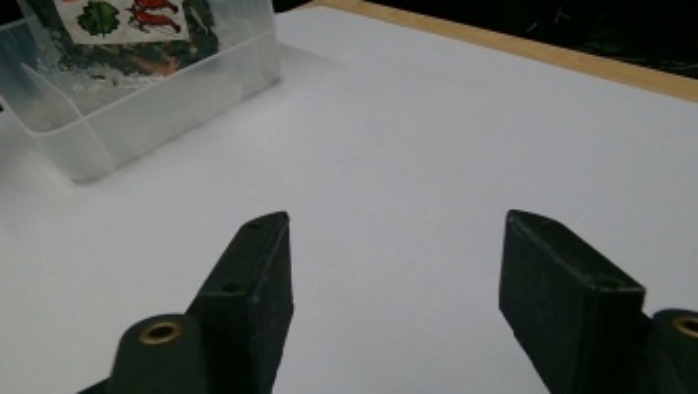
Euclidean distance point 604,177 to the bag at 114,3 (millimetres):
398
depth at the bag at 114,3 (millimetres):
385
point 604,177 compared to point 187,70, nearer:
point 604,177
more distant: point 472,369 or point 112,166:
point 112,166
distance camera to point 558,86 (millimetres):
372
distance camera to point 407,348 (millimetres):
211
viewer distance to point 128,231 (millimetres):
306
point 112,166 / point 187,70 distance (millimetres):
98
